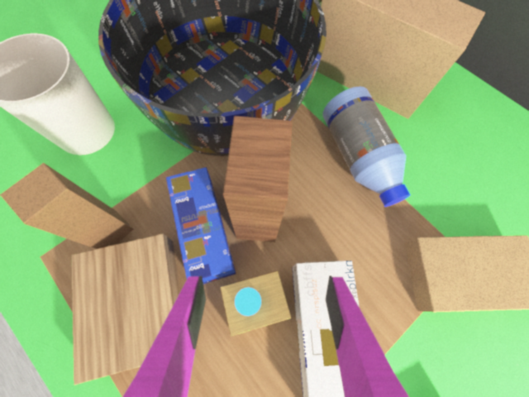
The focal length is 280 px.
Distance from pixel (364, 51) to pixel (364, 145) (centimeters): 12.9
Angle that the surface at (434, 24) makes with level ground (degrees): 0
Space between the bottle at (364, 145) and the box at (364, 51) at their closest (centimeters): 3.1
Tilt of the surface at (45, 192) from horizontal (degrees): 0
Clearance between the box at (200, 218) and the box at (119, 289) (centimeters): 1.6
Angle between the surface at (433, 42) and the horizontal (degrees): 90
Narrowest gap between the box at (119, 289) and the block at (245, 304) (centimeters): 4.6
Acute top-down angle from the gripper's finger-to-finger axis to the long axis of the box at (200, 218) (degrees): 73
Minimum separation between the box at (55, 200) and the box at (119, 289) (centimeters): 0.4
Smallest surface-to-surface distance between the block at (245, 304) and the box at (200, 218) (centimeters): 1.0
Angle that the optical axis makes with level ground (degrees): 70
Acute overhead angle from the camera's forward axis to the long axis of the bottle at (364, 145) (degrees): 24
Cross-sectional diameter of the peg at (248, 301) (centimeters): 2.3
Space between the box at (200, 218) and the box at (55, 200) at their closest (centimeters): 5.7
